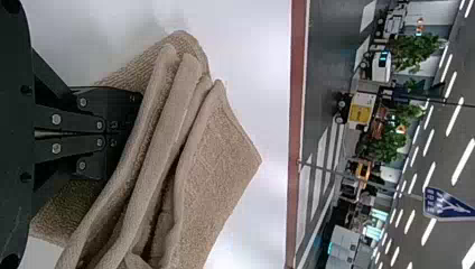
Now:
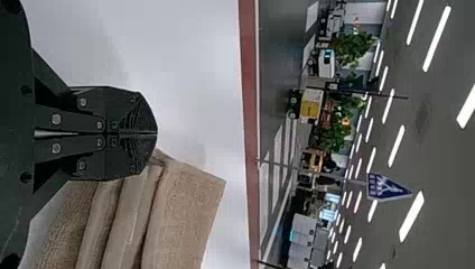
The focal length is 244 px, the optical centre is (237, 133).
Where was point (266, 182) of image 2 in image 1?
[306, 187]
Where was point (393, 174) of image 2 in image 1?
[457, 194]
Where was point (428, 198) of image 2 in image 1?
out of view
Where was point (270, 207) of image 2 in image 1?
[309, 215]
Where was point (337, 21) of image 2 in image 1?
[397, 22]
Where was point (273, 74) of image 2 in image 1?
[322, 75]
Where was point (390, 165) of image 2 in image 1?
[453, 182]
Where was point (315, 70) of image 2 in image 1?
[368, 73]
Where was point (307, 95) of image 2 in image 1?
[357, 99]
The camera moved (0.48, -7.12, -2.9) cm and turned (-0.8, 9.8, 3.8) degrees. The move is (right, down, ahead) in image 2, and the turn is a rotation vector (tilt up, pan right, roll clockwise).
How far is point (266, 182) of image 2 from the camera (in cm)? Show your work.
Same point in image 1: (306, 187)
Lens distortion: small
Corrected for the turn = (306, 187) rotated by (0.8, -9.8, -3.8) degrees = (266, 179)
Disparity in y = 179 - 182 = -3 px, too small to triangulate
Depth by eye ~ 467.0 cm
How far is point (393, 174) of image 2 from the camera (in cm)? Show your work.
Same point in image 1: (457, 194)
Lens distortion: small
Corrected for the turn = (457, 194) rotated by (0.8, -9.8, -3.8) degrees = (393, 172)
Disparity in y = 172 - 174 = -2 px, too small to triangulate
Depth by eye ~ 613.7 cm
